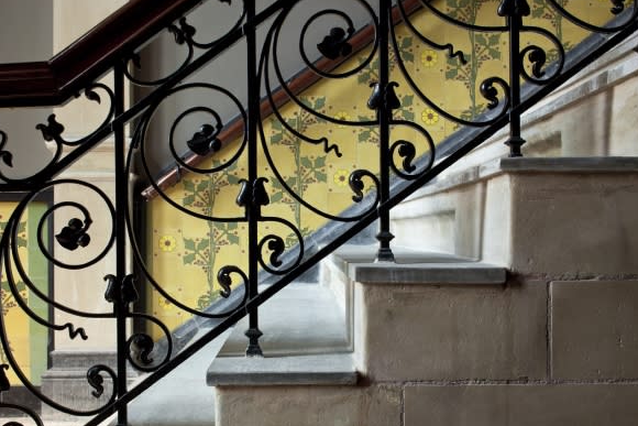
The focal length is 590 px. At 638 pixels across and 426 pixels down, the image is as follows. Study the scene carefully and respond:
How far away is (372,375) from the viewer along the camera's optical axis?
3.68 ft

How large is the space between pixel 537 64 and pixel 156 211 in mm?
2020

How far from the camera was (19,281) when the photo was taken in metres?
2.81

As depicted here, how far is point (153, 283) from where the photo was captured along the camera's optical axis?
1.21 metres

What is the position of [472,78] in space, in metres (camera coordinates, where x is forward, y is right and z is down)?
(2.91, 0.75, -0.66)

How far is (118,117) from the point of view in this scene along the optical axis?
1.24 meters

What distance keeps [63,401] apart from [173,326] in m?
0.56

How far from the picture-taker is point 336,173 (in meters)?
2.84

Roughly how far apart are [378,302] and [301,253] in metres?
0.19

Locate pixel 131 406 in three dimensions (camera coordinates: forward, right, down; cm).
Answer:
(154, -49, 50)

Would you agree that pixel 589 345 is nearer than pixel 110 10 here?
Yes

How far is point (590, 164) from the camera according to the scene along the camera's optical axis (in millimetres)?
1114

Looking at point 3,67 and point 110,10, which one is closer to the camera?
point 3,67

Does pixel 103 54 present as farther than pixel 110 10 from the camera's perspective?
No

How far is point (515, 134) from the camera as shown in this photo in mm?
1200

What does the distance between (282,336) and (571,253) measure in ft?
2.21

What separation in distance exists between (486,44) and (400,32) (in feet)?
1.40

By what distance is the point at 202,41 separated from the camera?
9.59 ft

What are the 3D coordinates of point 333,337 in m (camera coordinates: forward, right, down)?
(1.41, 0.03, 0.29)

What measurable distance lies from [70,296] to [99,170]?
0.58 meters

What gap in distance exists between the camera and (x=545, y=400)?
1110mm
